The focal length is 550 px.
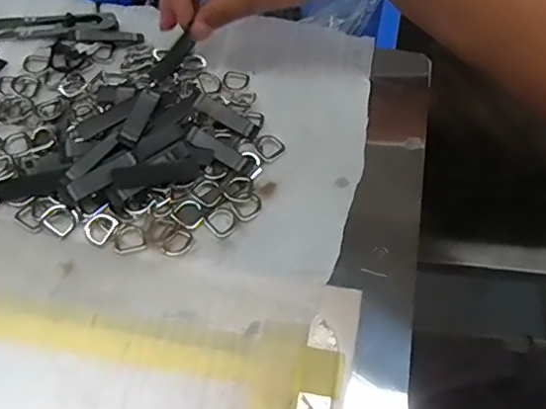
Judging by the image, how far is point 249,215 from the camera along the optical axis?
0.341 m

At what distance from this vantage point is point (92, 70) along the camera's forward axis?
1.306ft

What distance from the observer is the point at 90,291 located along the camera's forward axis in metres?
0.317

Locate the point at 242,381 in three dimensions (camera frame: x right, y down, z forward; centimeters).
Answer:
(-1.6, 9.3, 29.1)

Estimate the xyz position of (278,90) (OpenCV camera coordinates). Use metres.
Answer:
(0.004, -0.080, 0.388)

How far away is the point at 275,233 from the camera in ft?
1.102

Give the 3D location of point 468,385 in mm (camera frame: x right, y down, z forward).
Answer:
(161, 150, 450)

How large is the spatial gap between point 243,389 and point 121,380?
0.210 feet

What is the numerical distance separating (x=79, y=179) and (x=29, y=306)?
77mm

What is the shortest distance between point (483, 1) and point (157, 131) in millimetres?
215

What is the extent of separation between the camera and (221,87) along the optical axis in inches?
15.36

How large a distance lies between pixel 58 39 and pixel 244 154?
0.169 m

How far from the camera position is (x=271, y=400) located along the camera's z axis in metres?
0.285

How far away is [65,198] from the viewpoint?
0.333m

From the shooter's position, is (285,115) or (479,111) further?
(479,111)

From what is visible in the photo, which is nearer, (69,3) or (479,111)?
(69,3)

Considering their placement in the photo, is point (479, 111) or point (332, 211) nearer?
point (332, 211)

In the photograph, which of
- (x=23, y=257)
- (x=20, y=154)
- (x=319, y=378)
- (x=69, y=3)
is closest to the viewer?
(x=319, y=378)

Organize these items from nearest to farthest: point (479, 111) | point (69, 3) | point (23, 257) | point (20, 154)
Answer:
point (23, 257), point (20, 154), point (69, 3), point (479, 111)

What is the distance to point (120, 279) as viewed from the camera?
32.2cm

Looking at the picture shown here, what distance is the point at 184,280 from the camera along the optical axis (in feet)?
1.054

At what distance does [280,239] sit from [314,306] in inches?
1.85

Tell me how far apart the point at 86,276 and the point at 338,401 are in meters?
0.157
